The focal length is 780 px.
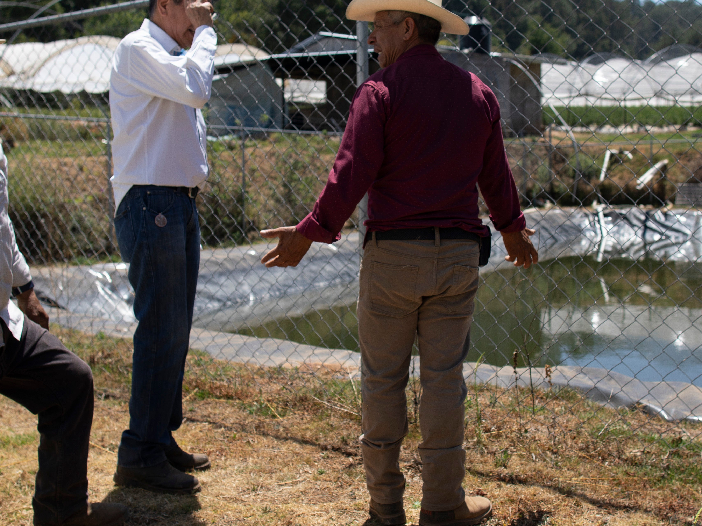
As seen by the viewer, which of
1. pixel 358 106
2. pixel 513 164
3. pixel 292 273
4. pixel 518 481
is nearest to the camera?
pixel 358 106

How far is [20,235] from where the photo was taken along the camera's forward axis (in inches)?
387

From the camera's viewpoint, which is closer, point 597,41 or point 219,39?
point 597,41

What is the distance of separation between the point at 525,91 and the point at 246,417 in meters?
3.00

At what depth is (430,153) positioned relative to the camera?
2.47m

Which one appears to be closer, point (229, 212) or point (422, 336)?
point (422, 336)

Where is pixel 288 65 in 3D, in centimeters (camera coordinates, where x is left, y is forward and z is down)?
(124, 1575, -400)

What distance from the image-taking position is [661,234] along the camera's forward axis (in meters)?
15.5

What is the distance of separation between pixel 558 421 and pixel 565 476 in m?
0.49

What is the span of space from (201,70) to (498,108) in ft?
3.67

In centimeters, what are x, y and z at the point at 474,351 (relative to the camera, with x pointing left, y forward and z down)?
(-116, 726, 81)

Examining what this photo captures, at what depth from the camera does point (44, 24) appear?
5.23 metres

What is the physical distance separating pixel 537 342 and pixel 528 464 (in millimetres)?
4374

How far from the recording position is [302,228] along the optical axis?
2458 mm

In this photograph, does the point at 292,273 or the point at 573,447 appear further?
the point at 292,273

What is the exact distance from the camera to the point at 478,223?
2.63 meters

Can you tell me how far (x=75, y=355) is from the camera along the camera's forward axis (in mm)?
2966

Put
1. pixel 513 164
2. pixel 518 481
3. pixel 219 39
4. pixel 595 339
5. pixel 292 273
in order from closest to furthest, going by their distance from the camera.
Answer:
pixel 518 481 → pixel 219 39 → pixel 595 339 → pixel 292 273 → pixel 513 164

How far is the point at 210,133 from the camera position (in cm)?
1196

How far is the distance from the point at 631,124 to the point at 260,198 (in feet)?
26.5

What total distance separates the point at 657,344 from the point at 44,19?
7068mm

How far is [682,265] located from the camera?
13332mm

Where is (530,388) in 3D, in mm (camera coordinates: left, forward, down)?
(-880, 3820, 608)
